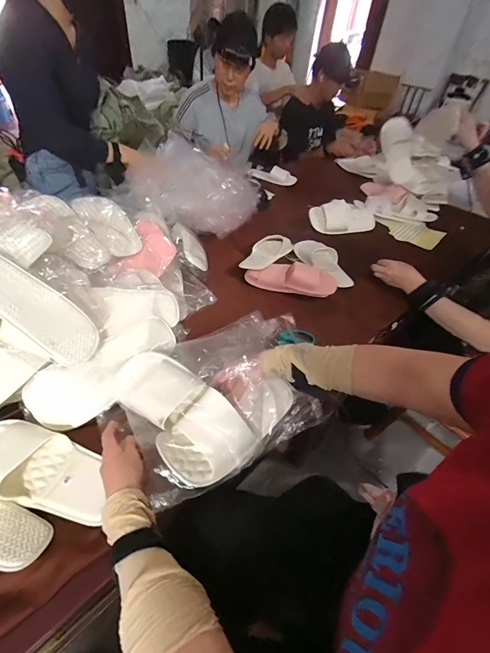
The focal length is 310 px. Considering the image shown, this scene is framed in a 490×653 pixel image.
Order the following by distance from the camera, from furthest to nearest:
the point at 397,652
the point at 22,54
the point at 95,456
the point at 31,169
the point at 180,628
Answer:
1. the point at 31,169
2. the point at 22,54
3. the point at 95,456
4. the point at 180,628
5. the point at 397,652

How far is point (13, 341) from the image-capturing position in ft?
1.570

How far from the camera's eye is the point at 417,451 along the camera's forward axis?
4.133ft

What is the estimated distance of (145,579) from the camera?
30.2 cm

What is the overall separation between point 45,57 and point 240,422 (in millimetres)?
1171

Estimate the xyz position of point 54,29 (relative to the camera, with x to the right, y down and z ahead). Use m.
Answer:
(-0.556, -0.865, 0.911)

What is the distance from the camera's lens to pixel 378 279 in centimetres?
91.8

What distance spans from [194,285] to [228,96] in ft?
3.410

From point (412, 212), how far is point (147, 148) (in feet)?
3.227

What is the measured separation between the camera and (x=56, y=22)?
2.984 ft

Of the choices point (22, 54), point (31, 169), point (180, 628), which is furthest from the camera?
point (31, 169)

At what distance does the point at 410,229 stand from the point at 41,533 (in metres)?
1.367

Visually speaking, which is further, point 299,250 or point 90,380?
point 299,250

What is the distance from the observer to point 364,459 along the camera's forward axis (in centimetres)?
131.2

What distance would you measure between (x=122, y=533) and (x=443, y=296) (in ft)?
2.853

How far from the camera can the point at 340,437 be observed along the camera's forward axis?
4.414ft

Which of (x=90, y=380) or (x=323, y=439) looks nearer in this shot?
(x=90, y=380)

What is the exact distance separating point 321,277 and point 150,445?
0.599m

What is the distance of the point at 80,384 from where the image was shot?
1.791 ft

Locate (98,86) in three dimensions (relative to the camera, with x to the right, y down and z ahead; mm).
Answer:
(-505, -826, 1078)

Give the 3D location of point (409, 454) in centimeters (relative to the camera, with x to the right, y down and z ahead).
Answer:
(66.6, 51.7, 126.5)

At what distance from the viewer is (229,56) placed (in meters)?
1.154

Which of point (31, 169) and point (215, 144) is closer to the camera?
point (31, 169)
